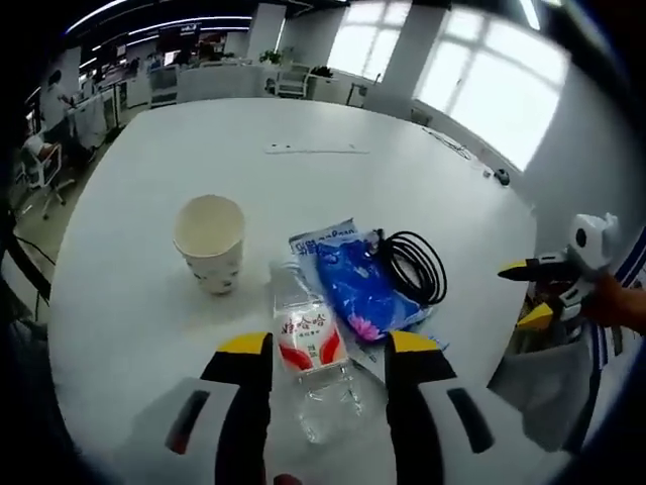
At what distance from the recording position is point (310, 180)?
381mm

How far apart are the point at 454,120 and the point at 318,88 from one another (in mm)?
1961

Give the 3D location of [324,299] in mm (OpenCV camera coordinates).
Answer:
(-5, 60, 213)

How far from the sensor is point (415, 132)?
1.05m

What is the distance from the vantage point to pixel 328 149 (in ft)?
1.64

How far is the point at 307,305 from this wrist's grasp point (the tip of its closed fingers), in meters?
0.04

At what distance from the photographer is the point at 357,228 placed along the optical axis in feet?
1.06

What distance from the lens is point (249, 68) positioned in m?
0.74

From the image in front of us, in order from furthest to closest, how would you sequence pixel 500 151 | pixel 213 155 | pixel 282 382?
pixel 500 151 > pixel 213 155 > pixel 282 382

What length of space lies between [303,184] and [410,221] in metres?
0.21

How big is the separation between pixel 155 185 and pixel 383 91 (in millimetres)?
3222

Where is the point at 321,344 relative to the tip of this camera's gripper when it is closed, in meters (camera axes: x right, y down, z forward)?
(-0.003, 0.024, 0.017)

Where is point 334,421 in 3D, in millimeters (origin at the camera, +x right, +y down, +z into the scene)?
(5, 164, 142)

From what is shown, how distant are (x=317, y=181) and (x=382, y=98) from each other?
296.7 cm

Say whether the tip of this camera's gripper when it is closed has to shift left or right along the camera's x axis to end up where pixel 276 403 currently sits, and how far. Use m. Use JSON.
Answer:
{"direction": "left", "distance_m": 0.044}

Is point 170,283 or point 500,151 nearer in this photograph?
point 170,283

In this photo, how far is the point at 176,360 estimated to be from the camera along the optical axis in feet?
0.45

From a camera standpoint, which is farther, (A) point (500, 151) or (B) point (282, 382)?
(A) point (500, 151)

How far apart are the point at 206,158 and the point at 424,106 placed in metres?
2.81

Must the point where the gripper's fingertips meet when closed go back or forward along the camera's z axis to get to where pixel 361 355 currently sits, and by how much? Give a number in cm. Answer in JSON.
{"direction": "forward", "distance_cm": 5.7}

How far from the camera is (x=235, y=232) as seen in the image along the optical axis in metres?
0.17

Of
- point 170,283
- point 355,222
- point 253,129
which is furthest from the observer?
point 253,129

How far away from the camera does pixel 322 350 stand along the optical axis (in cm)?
13.8

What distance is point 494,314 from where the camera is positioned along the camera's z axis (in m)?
0.28

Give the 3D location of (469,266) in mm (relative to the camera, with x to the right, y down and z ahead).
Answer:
(272, 49, 347)

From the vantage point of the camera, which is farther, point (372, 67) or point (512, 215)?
point (372, 67)

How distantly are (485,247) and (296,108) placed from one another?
81.2 centimetres
